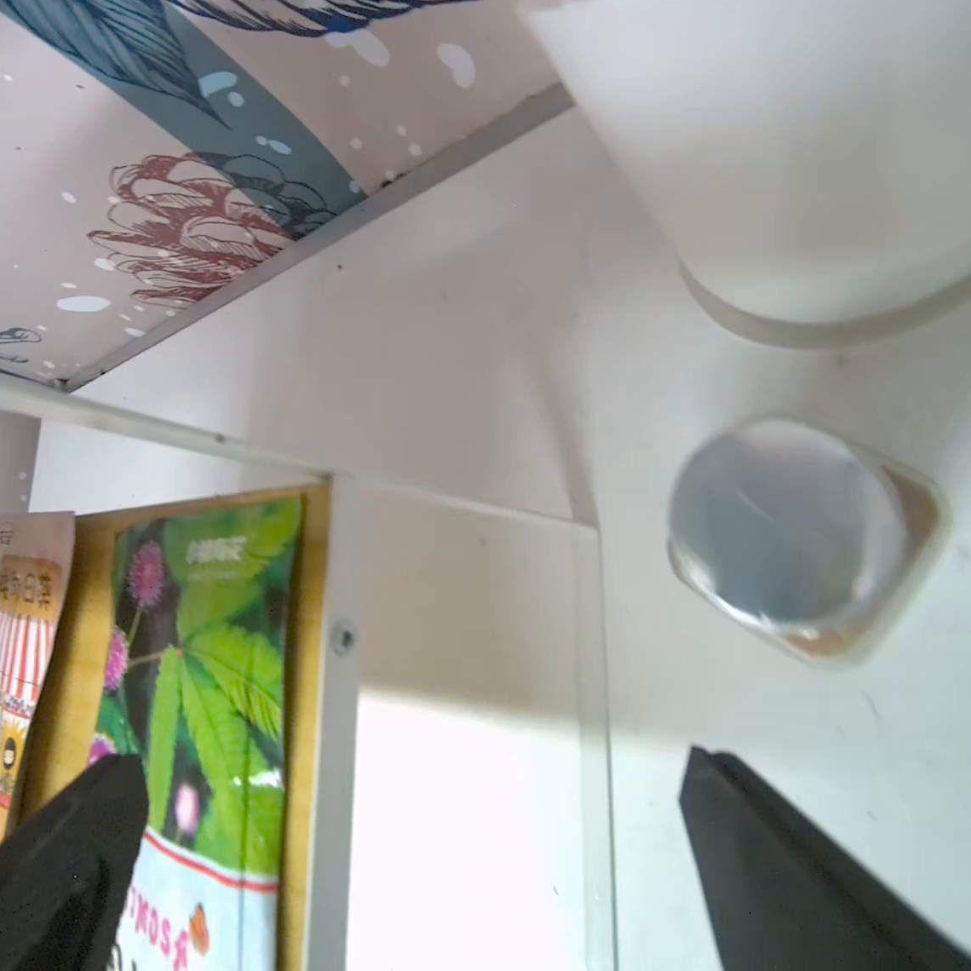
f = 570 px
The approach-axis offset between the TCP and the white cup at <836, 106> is 0.059 metres.
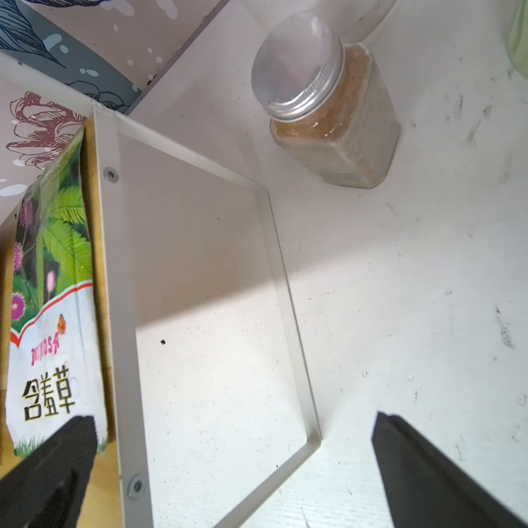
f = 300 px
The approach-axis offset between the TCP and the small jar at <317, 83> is 0.089 metres.
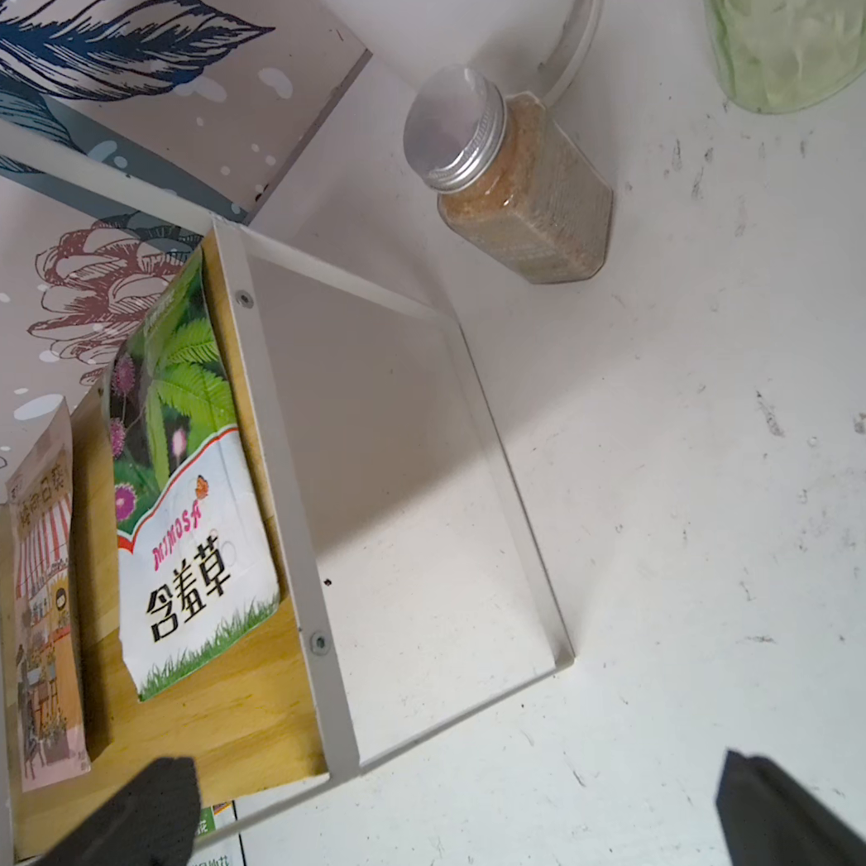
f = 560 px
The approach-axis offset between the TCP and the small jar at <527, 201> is 0.195 metres.
